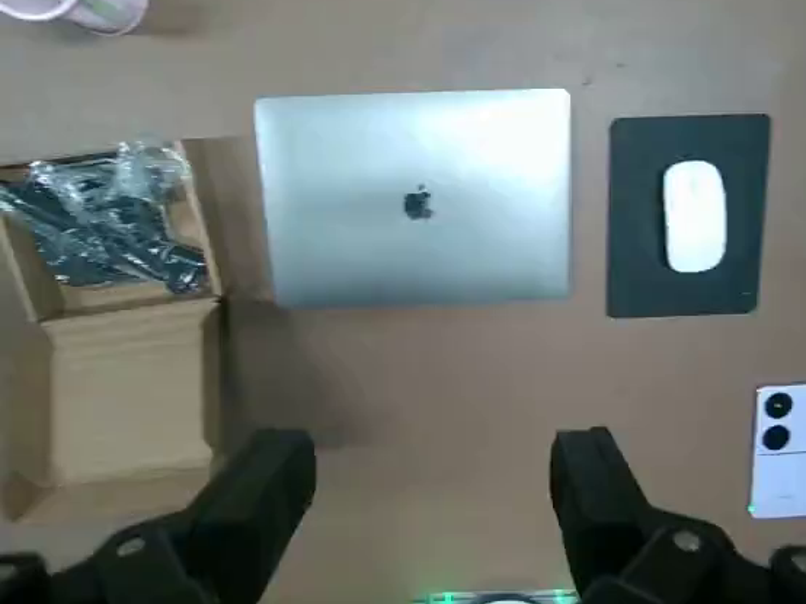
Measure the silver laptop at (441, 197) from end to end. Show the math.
True span ~ 30.7 cm
Endpoints: (264, 202), (570, 194)
Apparent span = sqrt((570 - 264)**2 + (202 - 194)**2) = 306 px
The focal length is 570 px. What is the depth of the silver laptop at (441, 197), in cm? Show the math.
Distance from the camera = focal length * true span / apparent span = 570 * 30.7 / 306 = 57.2 cm
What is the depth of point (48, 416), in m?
0.547
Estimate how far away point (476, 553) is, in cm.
66.4
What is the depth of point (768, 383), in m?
0.620
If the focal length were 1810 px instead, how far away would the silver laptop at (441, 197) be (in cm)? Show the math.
Distance from the camera = focal length * true span / apparent span = 1810 * 30.7 / 306 = 181.6 cm
